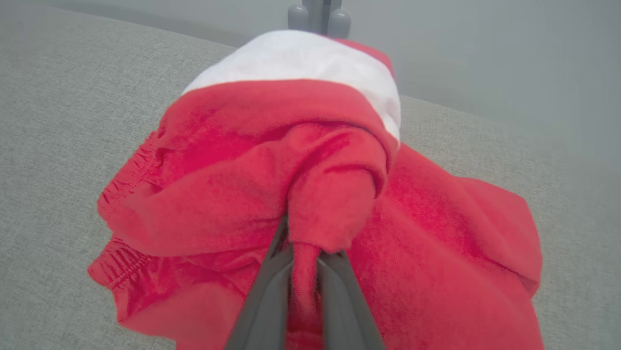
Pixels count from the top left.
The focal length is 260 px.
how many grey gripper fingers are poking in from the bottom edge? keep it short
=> two fingers
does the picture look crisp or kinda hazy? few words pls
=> kinda hazy and soft
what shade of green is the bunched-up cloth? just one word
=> red
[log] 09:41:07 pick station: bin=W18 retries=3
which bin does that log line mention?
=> the log line mentions bin W18.
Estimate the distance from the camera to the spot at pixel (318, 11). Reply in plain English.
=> Somewhere near 0.433m.
